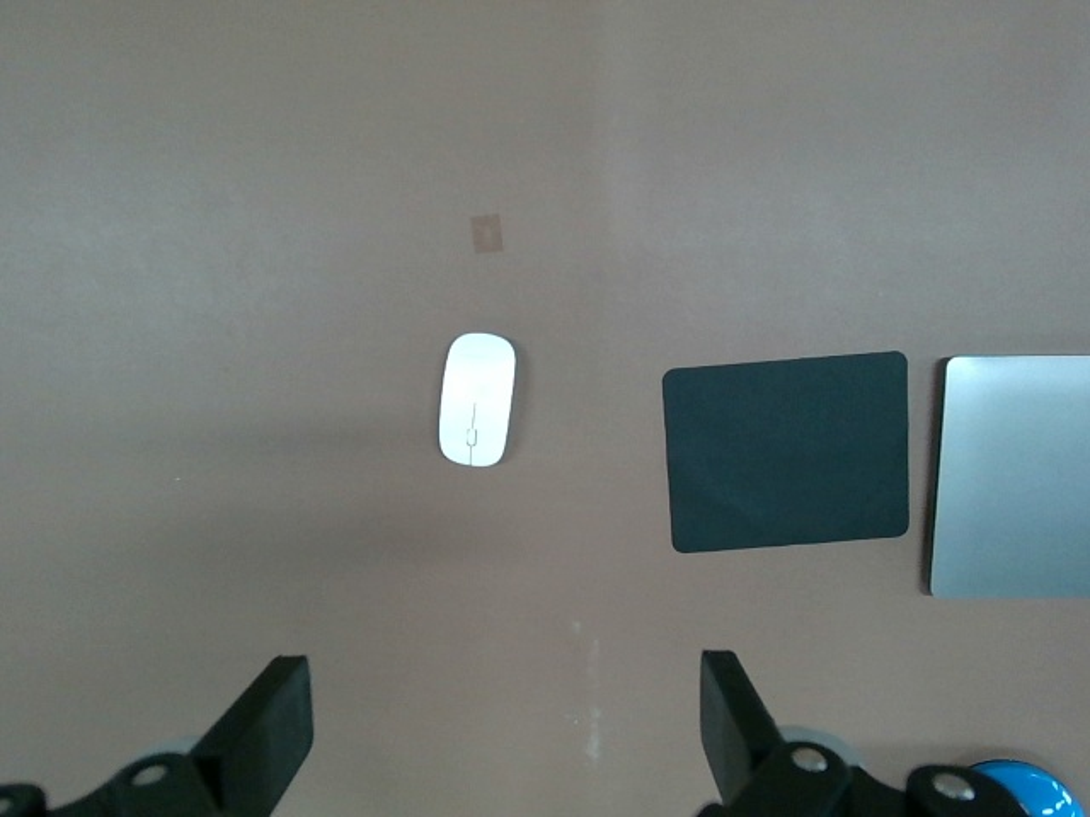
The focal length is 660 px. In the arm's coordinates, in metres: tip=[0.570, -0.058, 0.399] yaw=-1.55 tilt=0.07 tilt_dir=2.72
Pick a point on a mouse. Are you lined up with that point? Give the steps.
Mouse: pixel (479, 373)
Where the gripper would land: (552, 417)
Error right in the picture ≈ -0.059 m
Error up in the picture ≈ 0.040 m
Picture right, in the arm's axes = (cos(yaw), sin(yaw)) = (cos(-1.55), sin(-1.55)) = (0.021, -1.000)
Picture up, in the arm's axes = (-sin(yaw), cos(yaw)) = (1.000, 0.021)
Move = error right × picture right + error up × picture up = -0.059 × (0.021, -1.000) + 0.040 × (1.000, 0.021) = (0.039, 0.060) m
New position = tip + move = (0.570, -0.058) + (0.039, 0.060) = (0.609, 0.002) m
Length of the move = √(0.039² + 0.060²) = 0.072 m
Lined up (within 0.02 m)? 0.072 ≥ 0.02, so no
